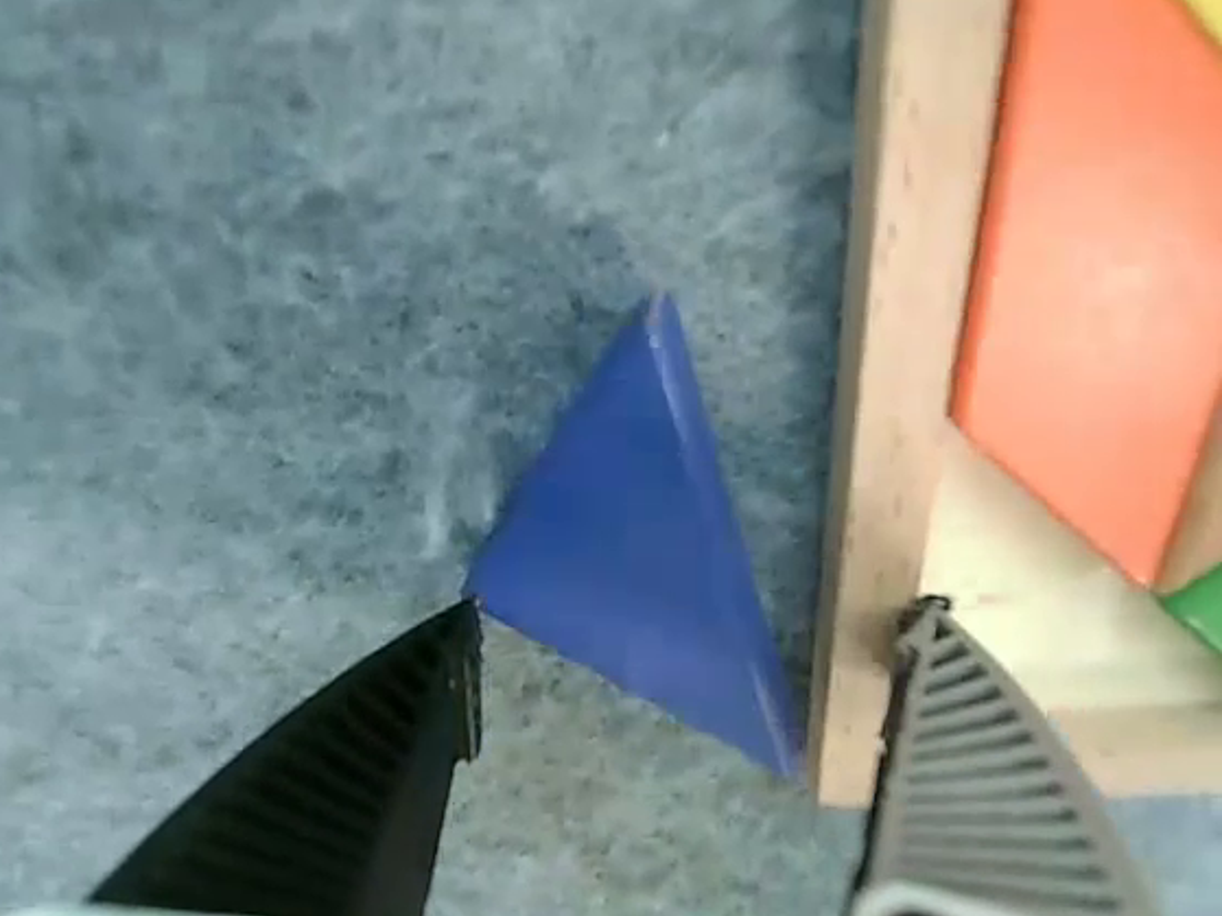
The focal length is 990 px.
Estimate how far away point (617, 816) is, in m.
0.149
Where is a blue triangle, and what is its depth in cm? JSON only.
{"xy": [613, 562], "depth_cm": 11.1}
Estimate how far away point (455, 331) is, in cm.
10.4
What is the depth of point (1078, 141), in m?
0.083
